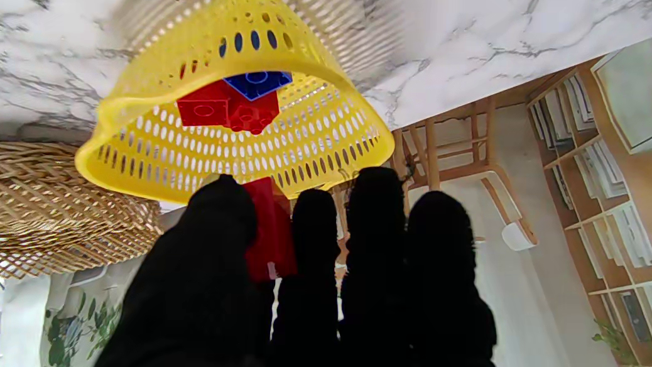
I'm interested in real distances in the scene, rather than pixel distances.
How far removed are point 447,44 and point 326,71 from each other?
14.5cm

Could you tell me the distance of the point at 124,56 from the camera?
0.661 feet

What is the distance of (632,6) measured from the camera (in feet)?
0.831

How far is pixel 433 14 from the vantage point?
8.80 inches

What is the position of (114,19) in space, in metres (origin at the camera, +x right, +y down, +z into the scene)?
(-0.111, -0.085, 0.178)

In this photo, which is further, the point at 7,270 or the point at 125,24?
the point at 7,270

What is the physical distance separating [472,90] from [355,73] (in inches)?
4.76

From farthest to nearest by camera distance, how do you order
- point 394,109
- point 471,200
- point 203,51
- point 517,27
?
point 471,200 → point 394,109 → point 517,27 → point 203,51

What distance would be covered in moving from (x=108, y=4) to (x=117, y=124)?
0.068 metres

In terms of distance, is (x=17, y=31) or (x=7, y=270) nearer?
(x=17, y=31)

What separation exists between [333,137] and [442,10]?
0.106m

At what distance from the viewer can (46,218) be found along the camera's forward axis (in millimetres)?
232

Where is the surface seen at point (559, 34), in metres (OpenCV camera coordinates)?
(0.166, -0.106, 0.268)

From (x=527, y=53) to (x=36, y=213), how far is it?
0.388m

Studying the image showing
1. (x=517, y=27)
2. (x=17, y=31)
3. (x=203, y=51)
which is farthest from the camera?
(x=517, y=27)

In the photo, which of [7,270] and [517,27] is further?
[7,270]

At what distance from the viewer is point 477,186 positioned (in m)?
0.664

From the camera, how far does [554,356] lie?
1.711 ft

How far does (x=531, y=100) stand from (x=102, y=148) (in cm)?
74.7

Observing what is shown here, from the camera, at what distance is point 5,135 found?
0.808 feet

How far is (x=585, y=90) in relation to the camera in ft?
2.271

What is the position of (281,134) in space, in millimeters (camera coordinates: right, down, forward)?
(-38, -40, 287)

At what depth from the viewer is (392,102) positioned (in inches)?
12.41
